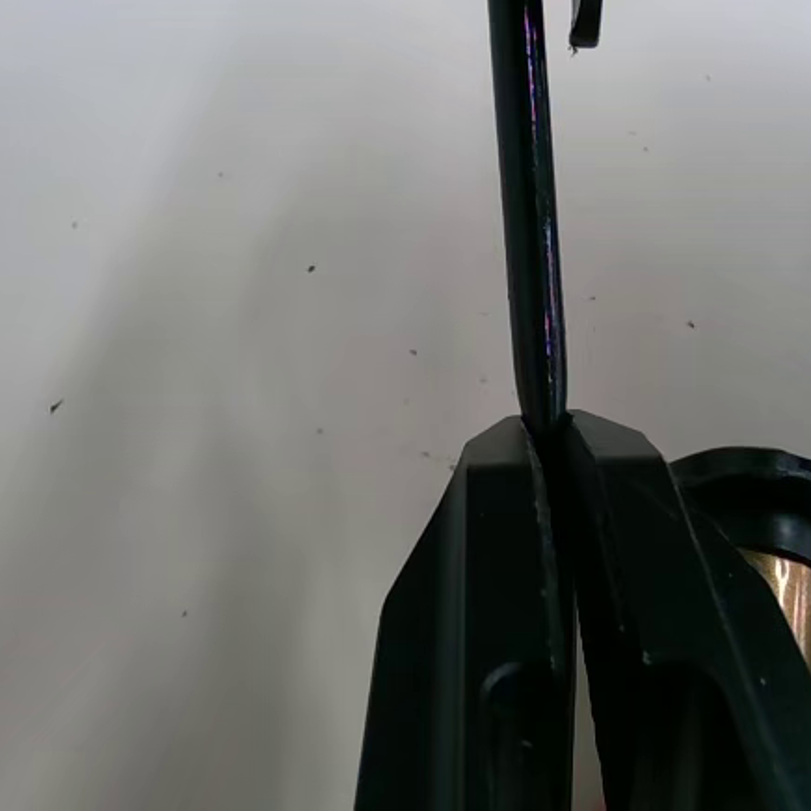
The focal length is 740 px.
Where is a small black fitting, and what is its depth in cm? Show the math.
Position in the image: (776, 503)
Opposite edges: (752, 549), (794, 456)
Apparent size = √((794 - 752)² + (549 - 456)²) = 102 px
True size ≈ 1.9 cm
Distance from the camera = focal length · true size / apparent size = 740 · 1.9 / 102 = 13.8 cm
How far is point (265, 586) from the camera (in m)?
0.160
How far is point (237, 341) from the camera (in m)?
0.203
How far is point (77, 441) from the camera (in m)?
0.183
